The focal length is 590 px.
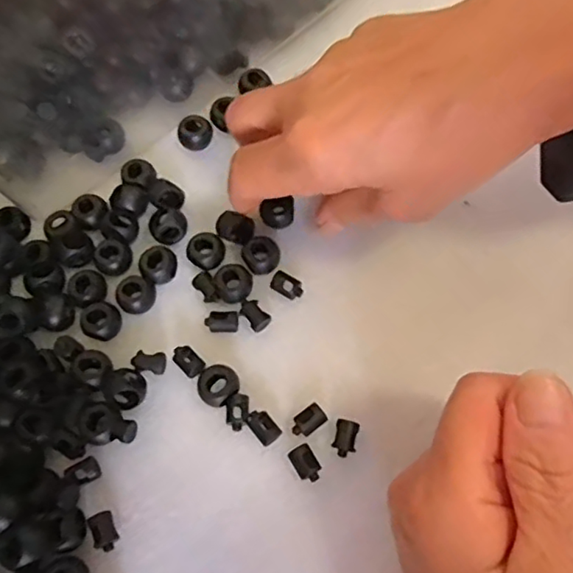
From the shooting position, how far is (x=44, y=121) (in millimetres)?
307

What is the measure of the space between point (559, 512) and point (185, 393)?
0.489ft

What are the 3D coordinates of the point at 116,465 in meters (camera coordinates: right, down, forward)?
(-0.070, 0.074, 0.244)

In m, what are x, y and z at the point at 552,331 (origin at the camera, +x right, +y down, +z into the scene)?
(0.118, 0.020, 0.263)

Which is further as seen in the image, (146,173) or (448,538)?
(146,173)

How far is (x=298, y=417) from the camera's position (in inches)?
9.54

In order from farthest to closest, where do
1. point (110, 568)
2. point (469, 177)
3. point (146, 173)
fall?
point (146, 173) → point (110, 568) → point (469, 177)

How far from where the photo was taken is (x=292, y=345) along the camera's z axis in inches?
10.21

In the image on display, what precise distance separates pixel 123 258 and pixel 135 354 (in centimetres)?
4.8

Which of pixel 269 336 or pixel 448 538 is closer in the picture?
pixel 448 538

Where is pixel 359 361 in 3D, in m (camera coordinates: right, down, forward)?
(0.032, 0.033, 0.255)

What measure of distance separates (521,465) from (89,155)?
0.800 feet

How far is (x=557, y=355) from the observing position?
259 millimetres

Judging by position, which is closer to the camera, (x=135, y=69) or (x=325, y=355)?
(x=325, y=355)

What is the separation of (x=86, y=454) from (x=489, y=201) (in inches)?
8.38

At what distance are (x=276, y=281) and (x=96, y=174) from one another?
110 millimetres

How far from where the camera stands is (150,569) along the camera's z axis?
0.756 ft

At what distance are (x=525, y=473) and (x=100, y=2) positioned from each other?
29.4cm

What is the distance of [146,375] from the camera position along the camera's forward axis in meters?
0.256

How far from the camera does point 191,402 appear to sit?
0.250m

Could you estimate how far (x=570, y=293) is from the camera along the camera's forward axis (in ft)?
0.876

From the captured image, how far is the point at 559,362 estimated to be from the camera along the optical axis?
258 millimetres

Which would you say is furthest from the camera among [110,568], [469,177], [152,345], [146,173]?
[146,173]
